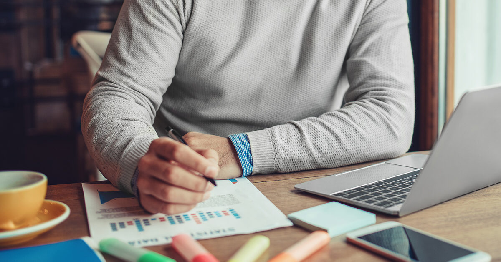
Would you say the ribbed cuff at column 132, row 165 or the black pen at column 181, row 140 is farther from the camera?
The black pen.

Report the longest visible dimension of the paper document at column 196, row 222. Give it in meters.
About 0.258 m.

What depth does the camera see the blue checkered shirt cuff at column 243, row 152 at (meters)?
About 1.066 m.

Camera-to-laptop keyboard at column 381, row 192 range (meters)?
About 0.938 m.

